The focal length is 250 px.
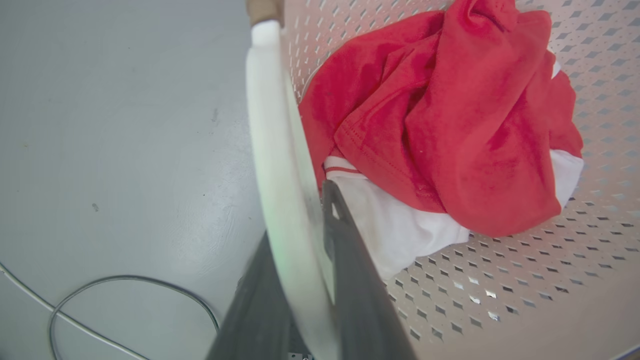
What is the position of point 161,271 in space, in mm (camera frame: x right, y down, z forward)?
(-263, 169, 404)

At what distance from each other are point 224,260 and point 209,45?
0.345m

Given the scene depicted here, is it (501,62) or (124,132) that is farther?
(124,132)

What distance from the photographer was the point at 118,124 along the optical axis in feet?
1.207

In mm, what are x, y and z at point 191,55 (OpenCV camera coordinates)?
(-192, -177, 367)

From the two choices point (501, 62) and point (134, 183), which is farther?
point (134, 183)

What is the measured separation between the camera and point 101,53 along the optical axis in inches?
13.86

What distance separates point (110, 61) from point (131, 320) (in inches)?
16.94

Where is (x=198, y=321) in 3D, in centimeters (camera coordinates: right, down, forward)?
(-21.0, 26.4, 42.0)

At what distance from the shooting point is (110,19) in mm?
345

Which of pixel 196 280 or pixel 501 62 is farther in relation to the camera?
pixel 196 280

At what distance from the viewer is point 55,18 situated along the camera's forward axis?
0.334 m

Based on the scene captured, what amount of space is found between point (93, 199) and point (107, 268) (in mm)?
119

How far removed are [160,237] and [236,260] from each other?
5.05 inches

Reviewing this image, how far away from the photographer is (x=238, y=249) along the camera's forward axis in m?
0.406

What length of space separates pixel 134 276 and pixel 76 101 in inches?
11.56

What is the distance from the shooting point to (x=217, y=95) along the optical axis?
0.375m

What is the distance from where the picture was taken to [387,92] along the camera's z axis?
0.624 ft

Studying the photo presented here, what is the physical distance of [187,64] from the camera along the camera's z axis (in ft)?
1.208

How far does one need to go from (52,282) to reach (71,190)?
0.558 feet

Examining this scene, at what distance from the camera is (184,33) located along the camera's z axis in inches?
14.23
